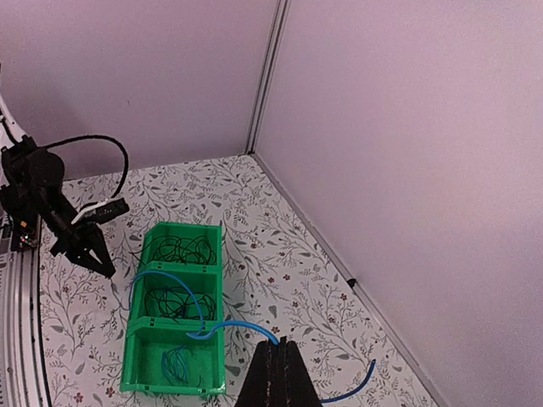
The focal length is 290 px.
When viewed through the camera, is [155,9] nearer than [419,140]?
No

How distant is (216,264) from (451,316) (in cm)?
49.3

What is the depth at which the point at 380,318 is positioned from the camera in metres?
0.638

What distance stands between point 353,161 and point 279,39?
470mm

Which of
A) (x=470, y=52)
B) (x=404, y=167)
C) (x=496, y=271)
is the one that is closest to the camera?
(x=470, y=52)

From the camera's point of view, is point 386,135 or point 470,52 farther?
point 386,135

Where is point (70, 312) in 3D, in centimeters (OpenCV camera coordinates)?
(-41.0, 22.2, 47.4)

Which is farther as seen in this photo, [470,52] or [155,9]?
[155,9]

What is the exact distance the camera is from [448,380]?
1.595 ft

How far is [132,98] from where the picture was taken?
759 mm

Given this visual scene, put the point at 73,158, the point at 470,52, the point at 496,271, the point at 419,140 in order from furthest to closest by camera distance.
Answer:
the point at 73,158 > the point at 419,140 > the point at 496,271 > the point at 470,52

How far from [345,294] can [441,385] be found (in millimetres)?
331

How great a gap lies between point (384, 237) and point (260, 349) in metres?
0.595

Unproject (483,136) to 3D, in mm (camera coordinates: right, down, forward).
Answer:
(349, -111, 388)

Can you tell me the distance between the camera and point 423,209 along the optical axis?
52.2 centimetres

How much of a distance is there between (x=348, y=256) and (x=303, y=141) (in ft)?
1.124

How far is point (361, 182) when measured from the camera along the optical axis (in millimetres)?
657

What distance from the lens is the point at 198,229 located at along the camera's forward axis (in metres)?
0.635

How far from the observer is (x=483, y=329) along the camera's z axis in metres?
0.418

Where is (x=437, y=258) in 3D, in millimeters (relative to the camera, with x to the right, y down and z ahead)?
(324, 107, 503)

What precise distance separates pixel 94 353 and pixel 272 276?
0.427 meters

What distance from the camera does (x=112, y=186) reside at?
77.1 cm

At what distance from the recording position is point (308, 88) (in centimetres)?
75.7
